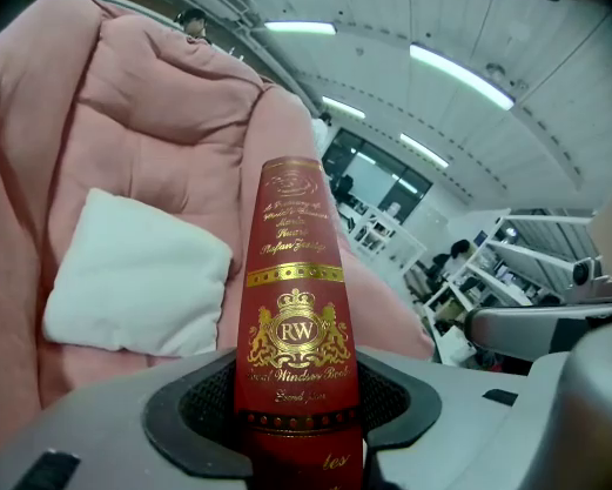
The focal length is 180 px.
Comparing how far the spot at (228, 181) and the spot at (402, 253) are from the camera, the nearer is the spot at (228, 181).
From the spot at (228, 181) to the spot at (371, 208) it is 190 cm.
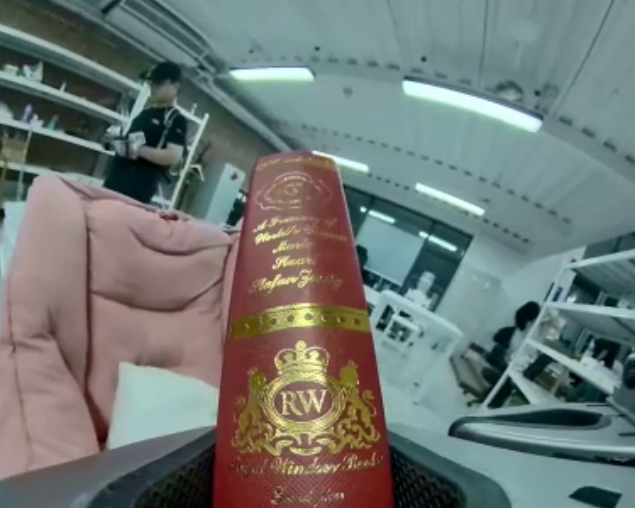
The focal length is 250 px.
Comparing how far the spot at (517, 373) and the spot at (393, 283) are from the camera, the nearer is the spot at (517, 373).
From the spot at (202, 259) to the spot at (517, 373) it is 289 cm.
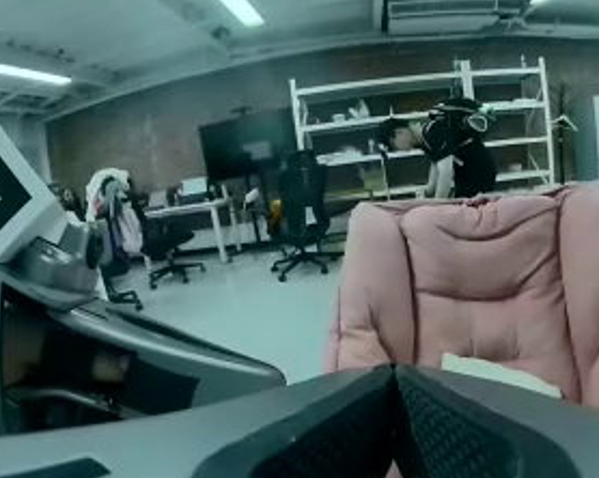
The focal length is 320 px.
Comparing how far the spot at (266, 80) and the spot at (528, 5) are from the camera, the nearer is the spot at (528, 5).
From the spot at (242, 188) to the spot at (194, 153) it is 92 cm.
